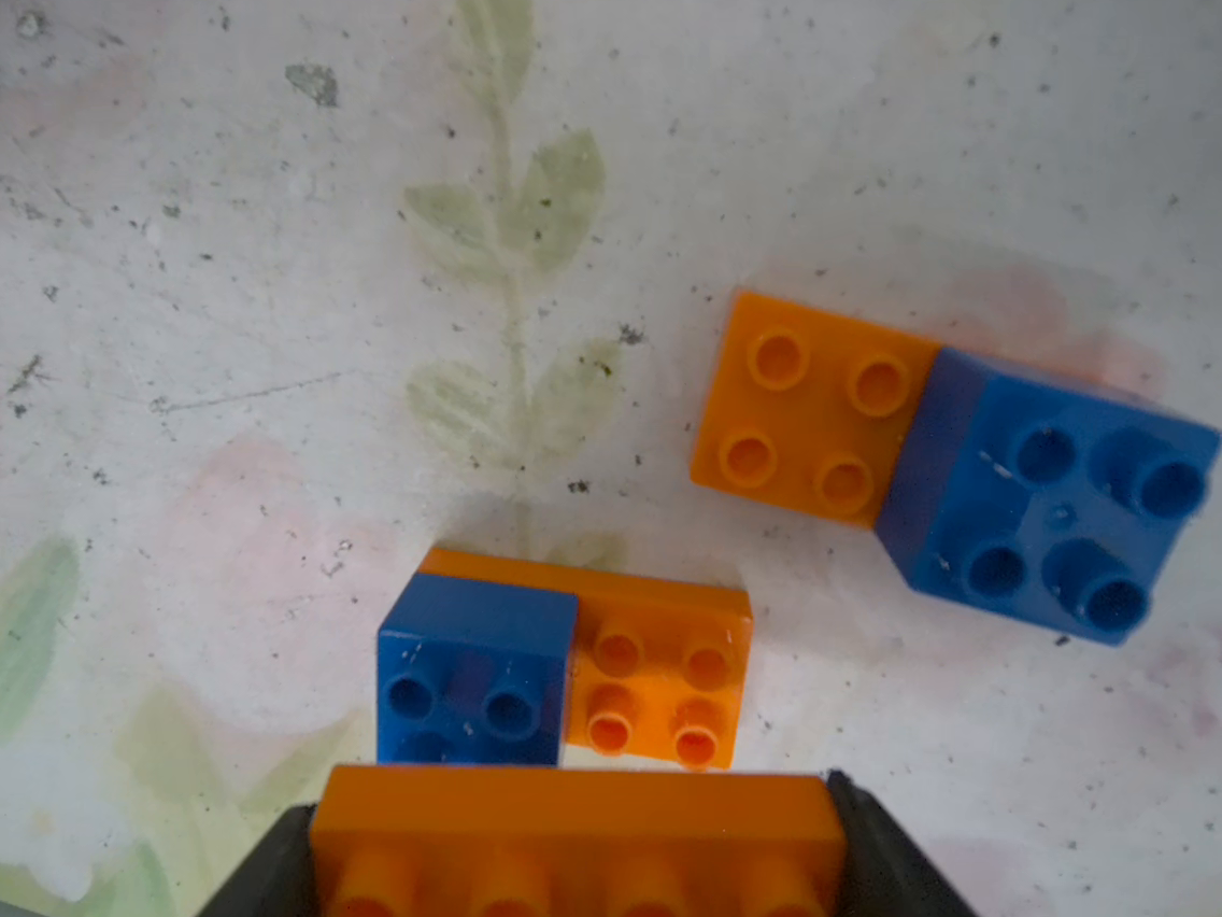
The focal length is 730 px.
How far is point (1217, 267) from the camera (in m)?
0.12
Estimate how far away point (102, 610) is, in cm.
16.0
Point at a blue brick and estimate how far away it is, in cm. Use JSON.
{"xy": [1046, 491], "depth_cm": 9.5}
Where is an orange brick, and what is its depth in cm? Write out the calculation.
Location: (623, 904)
Edge pixels: (321, 907), (831, 916)
Apparent size = √((831 − 321)² + (916 − 907)²) = 510 px
Real size ≈ 5.8 cm
Distance from the camera = focal length × real size ÷ apparent size = 730 × 5.8 ÷ 510 = 8.3 cm
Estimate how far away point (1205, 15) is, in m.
0.11
